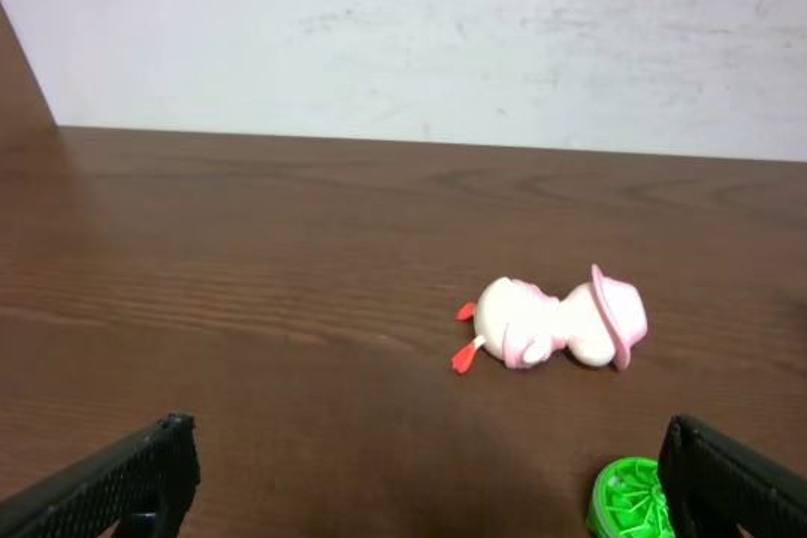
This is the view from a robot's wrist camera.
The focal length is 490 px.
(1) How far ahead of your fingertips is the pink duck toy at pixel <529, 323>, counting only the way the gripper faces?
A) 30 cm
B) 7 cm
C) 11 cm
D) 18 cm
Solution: D
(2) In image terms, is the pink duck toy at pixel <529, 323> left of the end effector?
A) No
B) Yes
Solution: A
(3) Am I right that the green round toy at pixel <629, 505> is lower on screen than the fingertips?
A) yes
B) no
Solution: A
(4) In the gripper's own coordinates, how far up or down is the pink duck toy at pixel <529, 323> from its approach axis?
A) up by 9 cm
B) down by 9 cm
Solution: B
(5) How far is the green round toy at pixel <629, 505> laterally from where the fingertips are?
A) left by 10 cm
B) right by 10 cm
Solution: B
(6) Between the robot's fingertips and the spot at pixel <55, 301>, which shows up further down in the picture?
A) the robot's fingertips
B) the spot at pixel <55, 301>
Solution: A
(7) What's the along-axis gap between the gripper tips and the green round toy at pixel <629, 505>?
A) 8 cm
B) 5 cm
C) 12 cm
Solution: A
